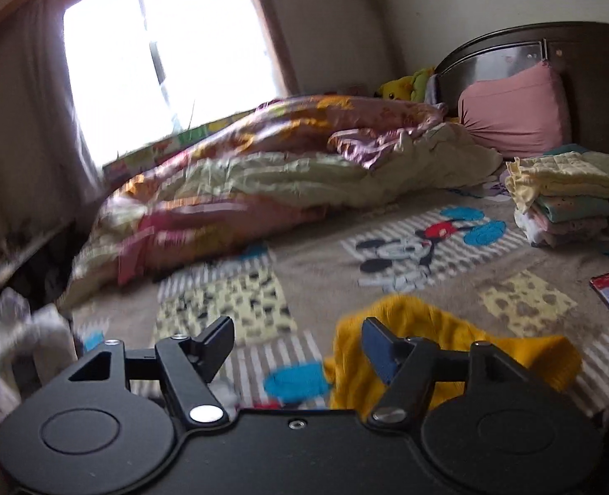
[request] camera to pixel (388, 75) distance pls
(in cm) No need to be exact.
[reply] 178 centimeters
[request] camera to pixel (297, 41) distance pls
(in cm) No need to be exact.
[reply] 158 centimeters
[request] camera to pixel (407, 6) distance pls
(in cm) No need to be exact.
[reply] 136 centimeters
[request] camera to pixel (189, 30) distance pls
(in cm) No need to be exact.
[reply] 144 centimeters
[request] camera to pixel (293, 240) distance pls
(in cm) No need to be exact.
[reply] 85 centimeters
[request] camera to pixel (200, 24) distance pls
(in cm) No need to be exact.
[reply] 144 centimeters
